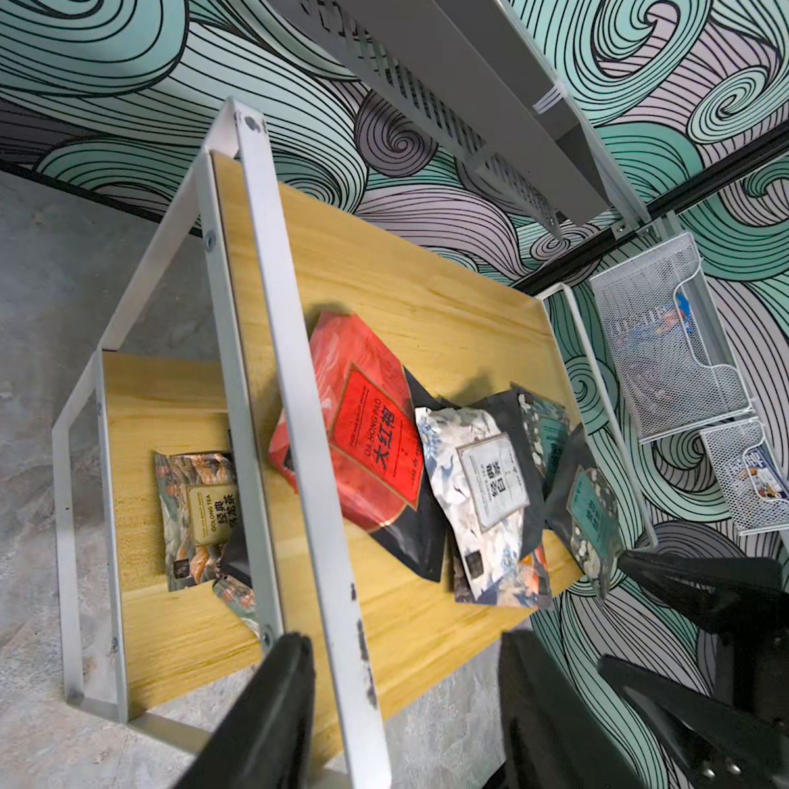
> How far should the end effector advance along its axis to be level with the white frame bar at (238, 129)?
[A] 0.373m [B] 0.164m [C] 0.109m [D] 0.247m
C
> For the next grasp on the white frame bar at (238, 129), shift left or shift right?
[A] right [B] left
B
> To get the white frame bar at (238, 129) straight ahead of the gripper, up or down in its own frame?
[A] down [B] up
B
